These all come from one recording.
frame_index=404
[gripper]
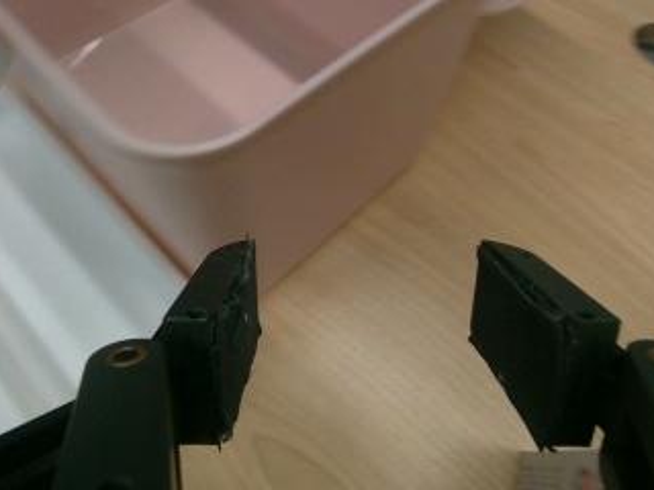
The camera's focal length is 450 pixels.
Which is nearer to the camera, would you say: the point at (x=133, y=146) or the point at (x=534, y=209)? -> The point at (x=133, y=146).
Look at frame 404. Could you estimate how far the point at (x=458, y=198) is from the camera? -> 25.2 cm.
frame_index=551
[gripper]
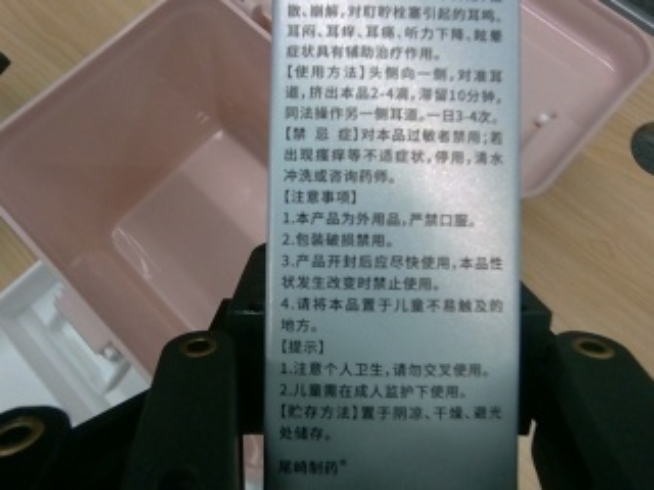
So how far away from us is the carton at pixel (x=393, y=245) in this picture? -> 7.1 cm.
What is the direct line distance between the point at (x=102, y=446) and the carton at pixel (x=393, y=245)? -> 5.3 cm.
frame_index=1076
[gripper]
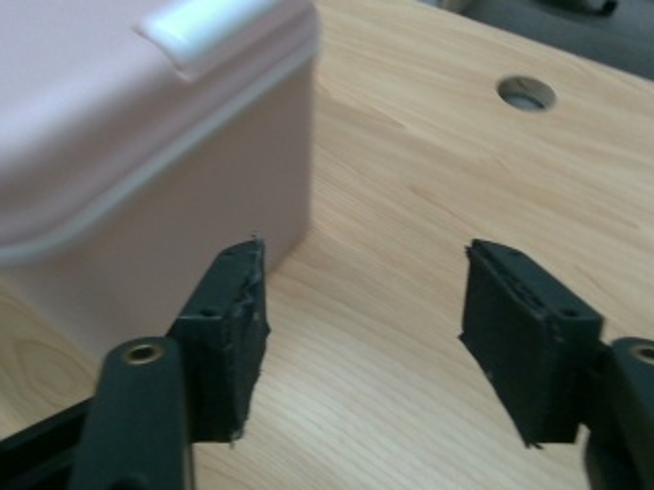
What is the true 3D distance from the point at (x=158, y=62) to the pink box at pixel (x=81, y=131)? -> 3.3 cm.
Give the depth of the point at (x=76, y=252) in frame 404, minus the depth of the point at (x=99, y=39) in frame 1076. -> 8.6 cm.
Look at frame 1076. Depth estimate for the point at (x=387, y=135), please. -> 34.0 cm.
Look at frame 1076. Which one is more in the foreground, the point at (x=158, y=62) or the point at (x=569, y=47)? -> The point at (x=158, y=62).
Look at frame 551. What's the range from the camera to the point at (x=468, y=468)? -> 7.1 cm.
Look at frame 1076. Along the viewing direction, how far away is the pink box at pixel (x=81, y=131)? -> 12.4 cm.
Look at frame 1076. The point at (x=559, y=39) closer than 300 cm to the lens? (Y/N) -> Y.
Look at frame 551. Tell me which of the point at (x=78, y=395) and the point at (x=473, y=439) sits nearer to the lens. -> The point at (x=473, y=439).
